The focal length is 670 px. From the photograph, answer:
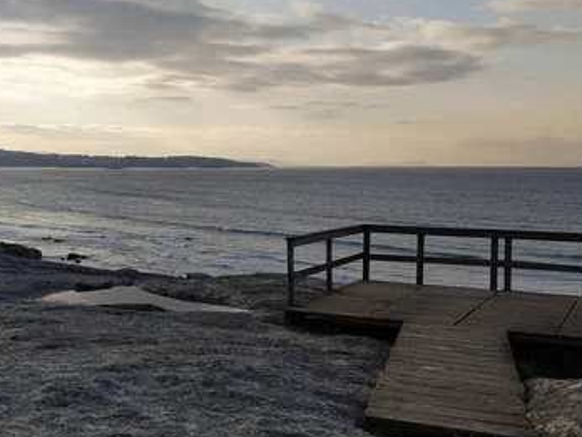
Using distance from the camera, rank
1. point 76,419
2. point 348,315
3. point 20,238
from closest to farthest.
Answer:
point 76,419 < point 348,315 < point 20,238

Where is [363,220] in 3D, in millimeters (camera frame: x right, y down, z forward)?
(6845, 172, 61907)

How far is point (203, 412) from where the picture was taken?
20.9 ft

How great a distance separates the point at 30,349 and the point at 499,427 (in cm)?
575

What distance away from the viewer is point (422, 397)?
6.99 m

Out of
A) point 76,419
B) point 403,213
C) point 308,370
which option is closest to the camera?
point 76,419

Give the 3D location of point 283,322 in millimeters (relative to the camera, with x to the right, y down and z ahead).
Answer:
(-115, 1748, 11264)

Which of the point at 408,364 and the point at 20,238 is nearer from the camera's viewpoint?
the point at 408,364

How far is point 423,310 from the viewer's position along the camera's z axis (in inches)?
420

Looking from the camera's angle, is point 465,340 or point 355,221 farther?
point 355,221

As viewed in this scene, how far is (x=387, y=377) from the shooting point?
7694 millimetres

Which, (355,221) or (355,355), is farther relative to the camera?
(355,221)

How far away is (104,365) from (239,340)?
7.35 feet

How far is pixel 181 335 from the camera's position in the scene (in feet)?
31.8

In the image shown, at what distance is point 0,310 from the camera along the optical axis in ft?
37.7

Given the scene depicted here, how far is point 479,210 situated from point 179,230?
1456 inches

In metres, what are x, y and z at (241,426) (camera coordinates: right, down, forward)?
(-0.44, 1.88, 6.09)

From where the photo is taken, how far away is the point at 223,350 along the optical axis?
8.71 meters

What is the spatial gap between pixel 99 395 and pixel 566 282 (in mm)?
26279

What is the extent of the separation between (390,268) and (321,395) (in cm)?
2597

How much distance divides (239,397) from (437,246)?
40.3 metres

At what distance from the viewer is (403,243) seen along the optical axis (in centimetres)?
4631

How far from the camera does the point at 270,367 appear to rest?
7945mm
